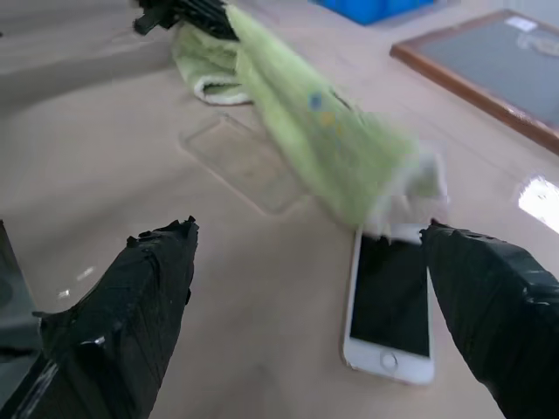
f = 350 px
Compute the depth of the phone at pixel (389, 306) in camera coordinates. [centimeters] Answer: The camera sees the phone at pixel (389, 306) at a depth of 22.1 cm.
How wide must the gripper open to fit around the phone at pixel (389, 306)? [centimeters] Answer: In reality, the phone at pixel (389, 306) is 5.6 cm wide.
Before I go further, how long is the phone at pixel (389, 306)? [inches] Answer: The true length of the phone at pixel (389, 306), not its pixel size, is 3.7 in.
